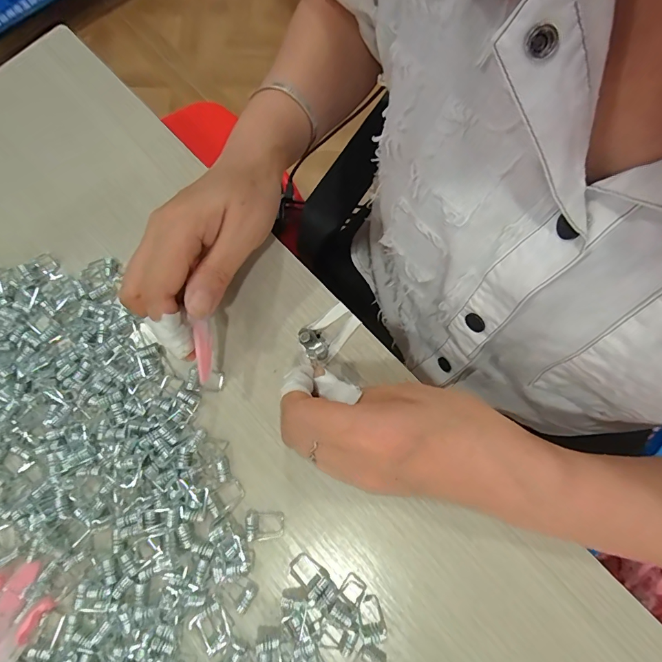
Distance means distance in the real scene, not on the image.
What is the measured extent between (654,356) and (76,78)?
49.0 centimetres

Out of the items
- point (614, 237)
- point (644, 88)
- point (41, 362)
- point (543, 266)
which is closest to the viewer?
point (644, 88)

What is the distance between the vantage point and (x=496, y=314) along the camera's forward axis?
0.805ft

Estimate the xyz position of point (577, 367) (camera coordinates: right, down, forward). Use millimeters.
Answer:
(137, 20, 221)

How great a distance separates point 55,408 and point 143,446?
64 mm

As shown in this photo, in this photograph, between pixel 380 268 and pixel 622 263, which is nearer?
pixel 622 263

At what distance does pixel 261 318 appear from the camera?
270 millimetres

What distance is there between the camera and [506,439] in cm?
19.1

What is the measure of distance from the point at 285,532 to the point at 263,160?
0.228m

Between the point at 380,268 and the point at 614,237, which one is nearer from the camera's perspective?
the point at 614,237

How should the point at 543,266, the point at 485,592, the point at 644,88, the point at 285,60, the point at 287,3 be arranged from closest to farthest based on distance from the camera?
1. the point at 644,88
2. the point at 543,266
3. the point at 485,592
4. the point at 285,60
5. the point at 287,3

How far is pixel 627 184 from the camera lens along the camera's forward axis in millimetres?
170

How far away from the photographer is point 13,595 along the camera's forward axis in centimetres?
23.2

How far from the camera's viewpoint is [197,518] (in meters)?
0.239

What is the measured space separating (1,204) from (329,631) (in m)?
0.482

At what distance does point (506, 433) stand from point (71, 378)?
0.262 metres

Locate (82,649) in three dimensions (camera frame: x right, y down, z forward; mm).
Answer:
(-141, 180, 224)

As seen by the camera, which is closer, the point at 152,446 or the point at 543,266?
the point at 543,266

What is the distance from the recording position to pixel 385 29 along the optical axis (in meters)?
0.240

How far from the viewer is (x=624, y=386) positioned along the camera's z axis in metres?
0.205

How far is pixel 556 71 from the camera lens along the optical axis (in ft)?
0.481

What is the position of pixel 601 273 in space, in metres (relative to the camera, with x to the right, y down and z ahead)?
(0.124, -0.026, 0.183)

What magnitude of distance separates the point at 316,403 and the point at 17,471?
20.5cm
